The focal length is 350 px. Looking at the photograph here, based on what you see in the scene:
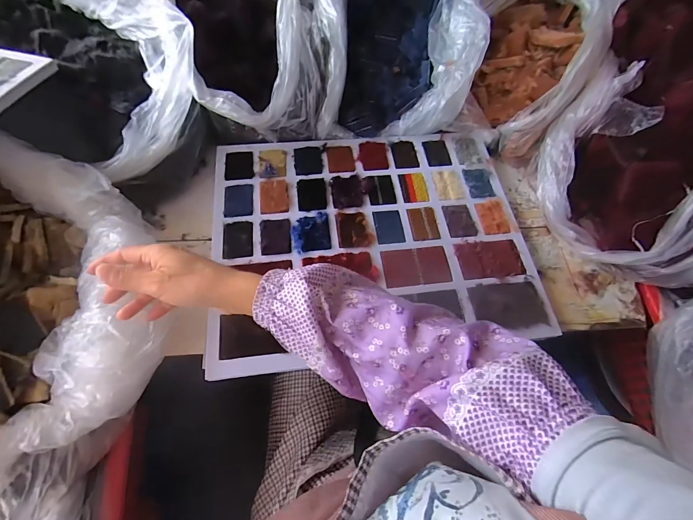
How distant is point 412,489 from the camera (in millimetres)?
229

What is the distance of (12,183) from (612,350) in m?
0.878

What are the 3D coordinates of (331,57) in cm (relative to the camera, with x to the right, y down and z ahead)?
(-2.3, -30.5, 52.4)

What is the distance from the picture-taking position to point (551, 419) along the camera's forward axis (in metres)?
0.212

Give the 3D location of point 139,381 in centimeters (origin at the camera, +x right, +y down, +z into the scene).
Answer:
(-21.8, 12.7, 36.6)

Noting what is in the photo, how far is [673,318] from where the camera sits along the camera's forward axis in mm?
448

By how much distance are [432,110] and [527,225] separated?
0.233 m

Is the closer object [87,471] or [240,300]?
[240,300]

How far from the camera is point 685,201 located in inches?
18.86

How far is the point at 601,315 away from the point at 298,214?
44.0 cm

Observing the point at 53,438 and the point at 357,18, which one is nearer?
the point at 53,438

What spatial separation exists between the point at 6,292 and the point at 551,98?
0.755 meters

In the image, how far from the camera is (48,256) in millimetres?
414

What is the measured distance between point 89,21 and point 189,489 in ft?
2.459

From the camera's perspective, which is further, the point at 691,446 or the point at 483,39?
the point at 483,39

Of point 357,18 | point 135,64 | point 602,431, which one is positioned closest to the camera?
point 602,431

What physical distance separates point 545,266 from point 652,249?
0.130 m

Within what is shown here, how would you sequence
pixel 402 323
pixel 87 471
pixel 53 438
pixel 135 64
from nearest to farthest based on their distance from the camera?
pixel 402 323
pixel 53 438
pixel 87 471
pixel 135 64

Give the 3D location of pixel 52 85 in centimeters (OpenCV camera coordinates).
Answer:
(-38.2, -22.8, 45.3)

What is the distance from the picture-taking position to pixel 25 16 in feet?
1.684

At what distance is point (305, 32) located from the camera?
0.520 meters

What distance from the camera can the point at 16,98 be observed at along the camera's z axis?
40.2 centimetres

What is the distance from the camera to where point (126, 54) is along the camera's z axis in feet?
1.621
